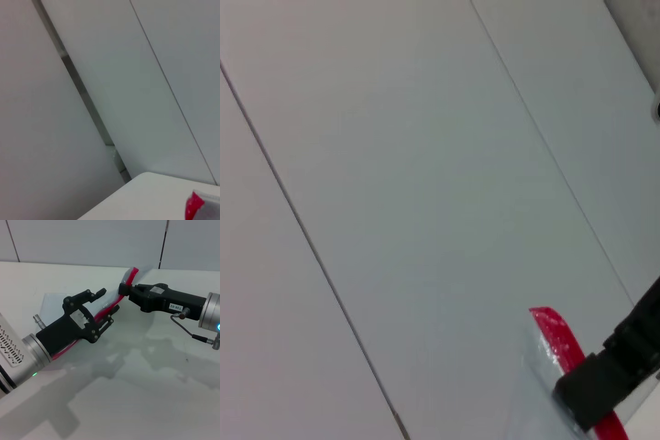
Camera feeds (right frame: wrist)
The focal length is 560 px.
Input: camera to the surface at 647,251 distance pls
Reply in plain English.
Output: Along the camera's viewing axis, the surface at 647,251 is 70.0 cm out.
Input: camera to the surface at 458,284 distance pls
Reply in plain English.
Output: Along the camera's viewing axis, the surface at 458,284 is 51.3 cm out.
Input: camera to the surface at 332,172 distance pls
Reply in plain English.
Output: Along the camera's viewing axis, the surface at 332,172 is 47.4 cm out.
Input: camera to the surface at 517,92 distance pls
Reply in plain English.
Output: Along the camera's viewing axis, the surface at 517,92 is 65.3 cm out.
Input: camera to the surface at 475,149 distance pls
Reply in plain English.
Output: Along the camera's viewing axis, the surface at 475,149 is 57.9 cm out.
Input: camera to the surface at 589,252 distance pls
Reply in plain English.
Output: Along the camera's viewing axis, the surface at 589,252 is 63.6 cm out.
